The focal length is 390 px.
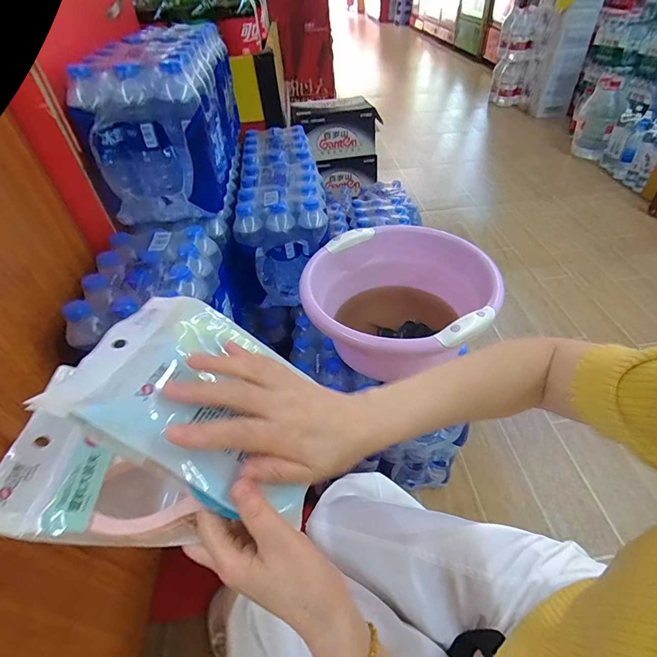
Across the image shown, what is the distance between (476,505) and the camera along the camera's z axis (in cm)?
98.4

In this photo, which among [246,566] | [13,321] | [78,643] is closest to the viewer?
[246,566]

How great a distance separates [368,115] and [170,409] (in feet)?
5.499

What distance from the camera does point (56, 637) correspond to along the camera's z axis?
0.542 metres

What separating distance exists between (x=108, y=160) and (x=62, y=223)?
126 millimetres

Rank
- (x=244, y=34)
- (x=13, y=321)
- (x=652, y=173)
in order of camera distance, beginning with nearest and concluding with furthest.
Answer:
(x=13, y=321), (x=244, y=34), (x=652, y=173)

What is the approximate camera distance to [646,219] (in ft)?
6.246

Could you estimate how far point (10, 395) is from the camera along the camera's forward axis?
0.510 meters

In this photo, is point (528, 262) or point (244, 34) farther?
point (528, 262)

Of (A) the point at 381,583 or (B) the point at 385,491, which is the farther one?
(B) the point at 385,491

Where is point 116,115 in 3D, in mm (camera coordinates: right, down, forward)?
(-306, -311, 586)

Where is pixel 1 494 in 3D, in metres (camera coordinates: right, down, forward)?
(-0.225, 0.115, 0.282)

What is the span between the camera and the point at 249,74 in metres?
1.010

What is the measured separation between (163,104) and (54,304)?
0.338 metres

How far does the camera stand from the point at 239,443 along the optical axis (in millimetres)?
261

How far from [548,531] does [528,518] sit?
0.168 feet

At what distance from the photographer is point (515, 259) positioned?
1744 mm

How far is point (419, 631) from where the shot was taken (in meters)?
0.474

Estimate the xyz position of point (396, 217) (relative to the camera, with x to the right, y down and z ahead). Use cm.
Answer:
(20.9, -33.4, 116.3)

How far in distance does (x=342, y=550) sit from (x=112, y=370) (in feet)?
1.405

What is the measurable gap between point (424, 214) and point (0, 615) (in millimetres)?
2095

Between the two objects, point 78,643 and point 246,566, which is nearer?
point 246,566

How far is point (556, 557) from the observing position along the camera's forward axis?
46.4 cm
